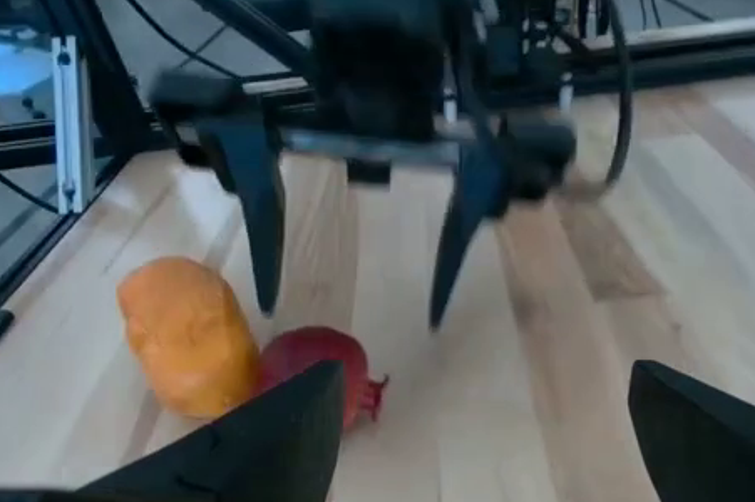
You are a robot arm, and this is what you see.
- does the tool need to go right to center on the orange rounded toy fruit at (x=186, y=322)
- No
- Tell me the along-axis distance from the gripper's tips to the orange rounded toy fruit at (x=186, y=322). Roughly is fine.
- 11 centimetres
